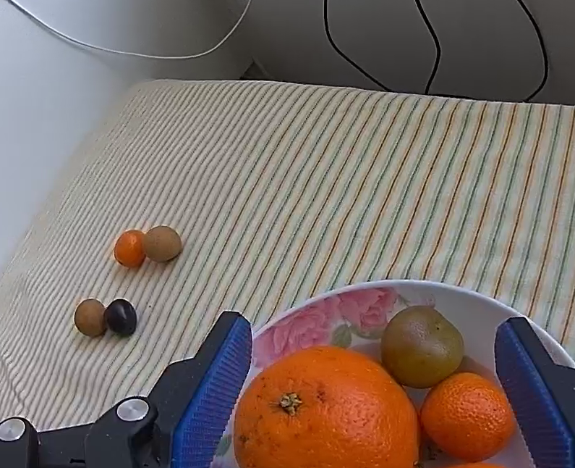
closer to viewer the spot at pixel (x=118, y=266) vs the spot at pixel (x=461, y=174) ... The spot at pixel (x=461, y=174)
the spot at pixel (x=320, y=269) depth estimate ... 9.7 in
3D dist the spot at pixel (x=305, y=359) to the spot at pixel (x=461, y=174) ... 5.6 in
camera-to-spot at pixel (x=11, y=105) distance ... 15.5 in
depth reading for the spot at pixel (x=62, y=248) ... 15.2 in
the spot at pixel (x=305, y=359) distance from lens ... 6.4 in
